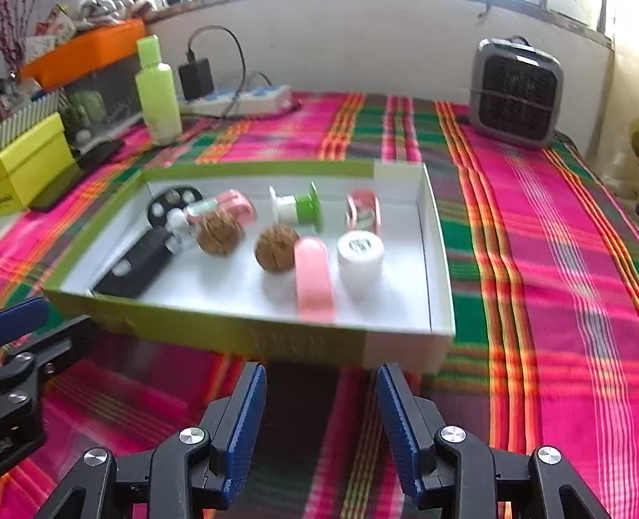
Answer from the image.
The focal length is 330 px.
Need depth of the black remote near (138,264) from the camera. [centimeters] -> 18.5 centimeters
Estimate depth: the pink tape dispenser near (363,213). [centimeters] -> 21.8 centimeters
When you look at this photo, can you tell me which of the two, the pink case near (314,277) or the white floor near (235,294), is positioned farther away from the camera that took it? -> the white floor
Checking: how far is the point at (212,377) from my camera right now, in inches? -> 6.1 inches
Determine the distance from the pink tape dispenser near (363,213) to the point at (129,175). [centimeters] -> 29.1 centimeters
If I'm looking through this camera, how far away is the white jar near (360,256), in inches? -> 7.2 inches
